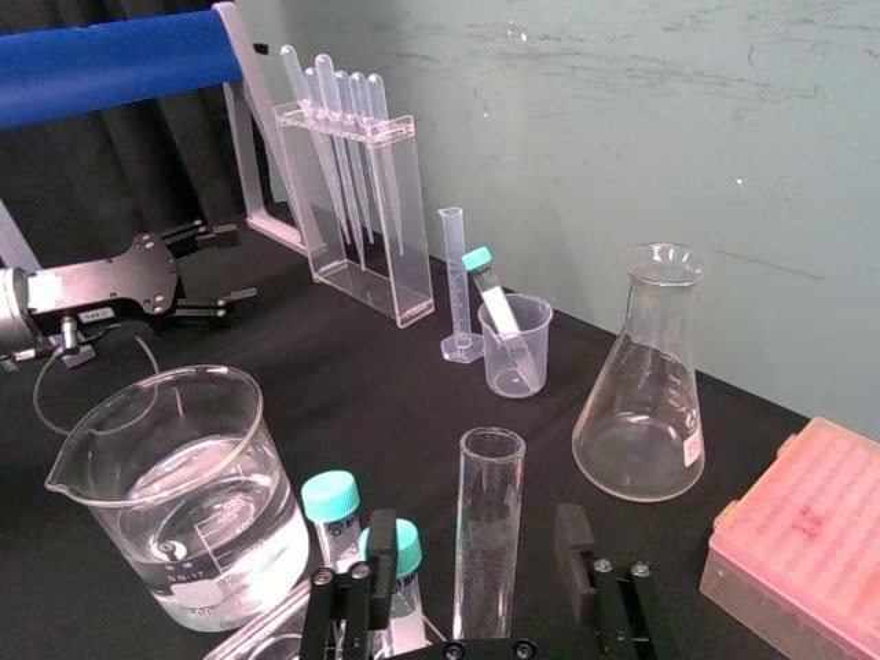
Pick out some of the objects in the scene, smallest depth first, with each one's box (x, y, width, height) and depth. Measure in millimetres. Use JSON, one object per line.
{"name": "vial with teal cap", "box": [360, 518, 68, 142], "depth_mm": 202}
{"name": "vial with teal cap", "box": [301, 470, 59, 103], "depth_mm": 213}
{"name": "pink pipette tip box", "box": [700, 418, 180, 242], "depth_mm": 253}
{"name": "glass beaker", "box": [45, 366, 264, 265], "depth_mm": 298}
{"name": "glass beaker", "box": [572, 243, 136, 259], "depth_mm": 328}
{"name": "plastic pipette", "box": [462, 248, 78, 144], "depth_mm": 413}
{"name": "small plastic beaker", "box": [478, 294, 75, 105], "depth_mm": 421}
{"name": "plastic pipette", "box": [367, 73, 37, 183], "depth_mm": 436}
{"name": "plastic pipette", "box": [349, 72, 25, 170], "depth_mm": 452}
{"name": "plastic pipette", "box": [336, 72, 37, 170], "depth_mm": 467}
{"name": "plastic pipette", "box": [315, 54, 51, 216], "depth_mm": 478}
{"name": "blue roll", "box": [0, 10, 242, 119], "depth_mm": 491}
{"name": "plastic pipette", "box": [304, 67, 19, 43], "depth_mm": 494}
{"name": "plastic pipette", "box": [439, 208, 44, 155], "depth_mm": 498}
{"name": "clear acrylic rack", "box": [275, 102, 159, 227], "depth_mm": 518}
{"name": "plastic pipette", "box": [280, 45, 71, 198], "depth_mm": 526}

